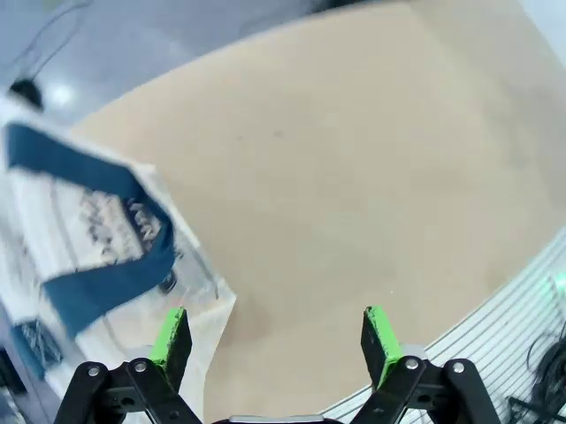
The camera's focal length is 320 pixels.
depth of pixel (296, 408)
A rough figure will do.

0.45 meters.

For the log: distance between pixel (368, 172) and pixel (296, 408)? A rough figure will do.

0.39 meters.

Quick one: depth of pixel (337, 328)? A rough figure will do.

0.47 meters.

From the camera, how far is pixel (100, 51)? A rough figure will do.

1.30 meters.

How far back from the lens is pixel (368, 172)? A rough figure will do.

0.49 meters.

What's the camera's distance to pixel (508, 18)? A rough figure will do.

0.57 meters.

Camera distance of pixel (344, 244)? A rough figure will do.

0.48 meters.

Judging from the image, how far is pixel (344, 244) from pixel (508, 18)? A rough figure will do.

0.78 meters.

